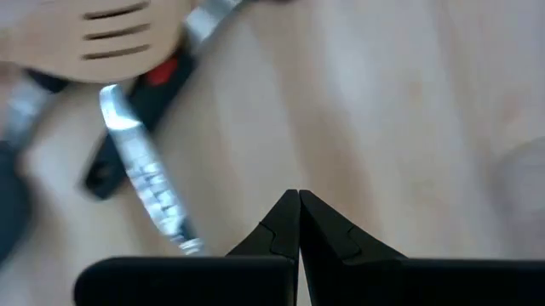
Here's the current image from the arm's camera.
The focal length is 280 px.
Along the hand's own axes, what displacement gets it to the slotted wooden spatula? Move the gripper 120 mm to the left, 61 mm up and 80 mm forward.
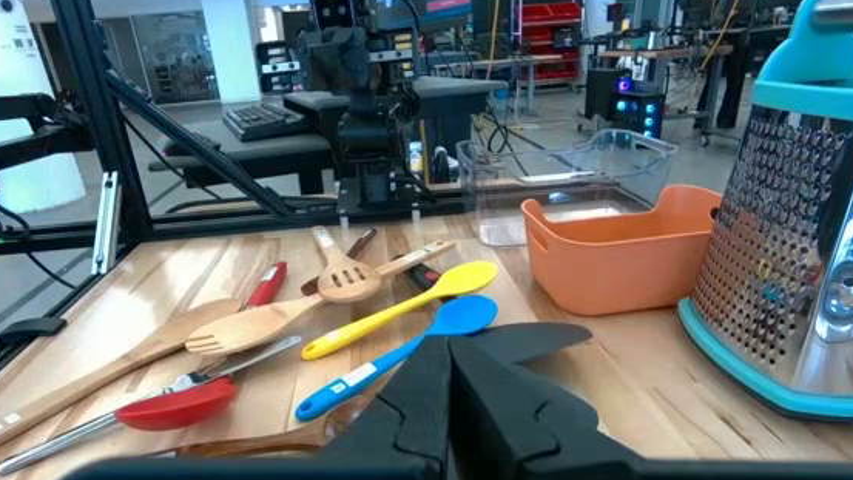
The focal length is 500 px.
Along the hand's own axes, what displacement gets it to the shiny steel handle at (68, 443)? Move the gripper 246 mm to the left, 183 mm down and 191 mm forward.
